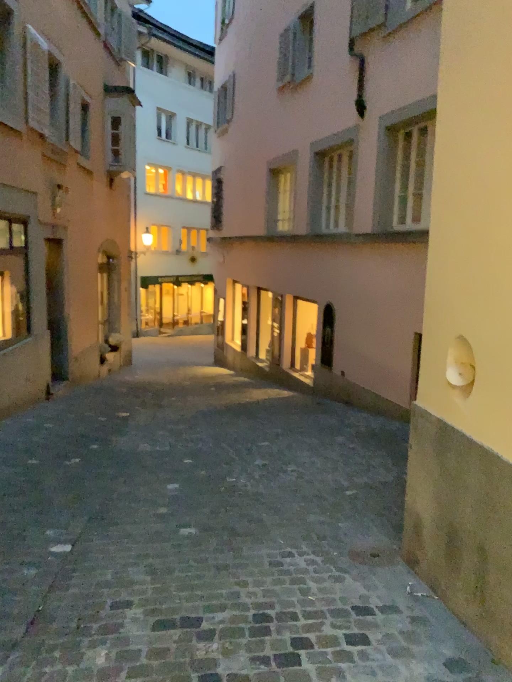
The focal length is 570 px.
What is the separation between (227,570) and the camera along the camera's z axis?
2.97 metres

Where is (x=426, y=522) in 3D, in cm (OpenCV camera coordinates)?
(85, 94, 282)

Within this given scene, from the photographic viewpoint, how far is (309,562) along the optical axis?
10.0ft

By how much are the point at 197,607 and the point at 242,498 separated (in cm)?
150

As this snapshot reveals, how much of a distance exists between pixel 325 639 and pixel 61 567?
1.48 meters

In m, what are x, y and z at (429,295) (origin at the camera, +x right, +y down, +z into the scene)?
(0.86, -0.19, 2.80)

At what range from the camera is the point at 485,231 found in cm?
234

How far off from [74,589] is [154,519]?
3.08 feet

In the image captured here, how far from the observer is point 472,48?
7.85 feet

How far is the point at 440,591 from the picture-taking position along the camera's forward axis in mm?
2674

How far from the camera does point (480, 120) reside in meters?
2.36

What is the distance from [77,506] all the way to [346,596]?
209cm

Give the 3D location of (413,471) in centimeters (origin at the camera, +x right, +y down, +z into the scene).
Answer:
(82, 72, 296)

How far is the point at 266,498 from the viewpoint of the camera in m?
4.09

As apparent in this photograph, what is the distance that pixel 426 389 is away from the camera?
2.88m

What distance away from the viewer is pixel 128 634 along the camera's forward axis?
94.8 inches

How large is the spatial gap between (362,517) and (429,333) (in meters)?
1.48
